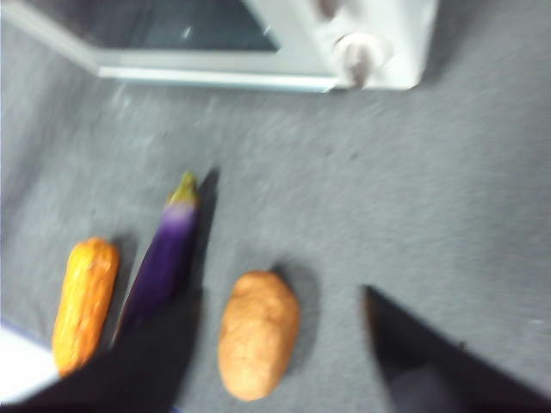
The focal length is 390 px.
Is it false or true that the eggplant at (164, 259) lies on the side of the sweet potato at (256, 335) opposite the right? true
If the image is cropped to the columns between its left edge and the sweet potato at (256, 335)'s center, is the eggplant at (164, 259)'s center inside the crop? yes
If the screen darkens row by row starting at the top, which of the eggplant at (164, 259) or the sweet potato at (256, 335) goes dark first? the eggplant
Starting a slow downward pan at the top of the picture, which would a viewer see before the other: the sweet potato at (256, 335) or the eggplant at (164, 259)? the eggplant
